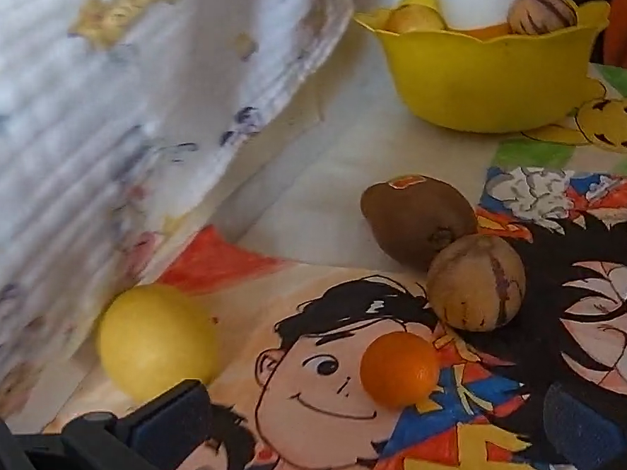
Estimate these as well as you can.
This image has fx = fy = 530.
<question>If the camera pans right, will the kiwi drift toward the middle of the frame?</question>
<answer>yes</answer>
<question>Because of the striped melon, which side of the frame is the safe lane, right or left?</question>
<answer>left</answer>
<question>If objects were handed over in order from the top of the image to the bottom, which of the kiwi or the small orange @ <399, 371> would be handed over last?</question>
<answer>the small orange</answer>
